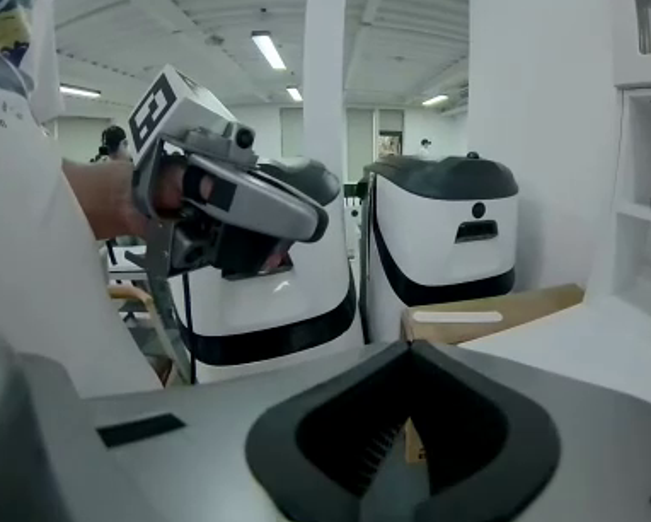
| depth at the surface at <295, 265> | 0.7 meters |
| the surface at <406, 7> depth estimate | 1.7 meters |
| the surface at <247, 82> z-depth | 4.1 meters |
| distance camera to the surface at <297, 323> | 0.7 meters |
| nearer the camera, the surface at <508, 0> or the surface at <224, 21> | the surface at <508, 0> |
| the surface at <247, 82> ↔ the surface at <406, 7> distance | 3.3 meters |
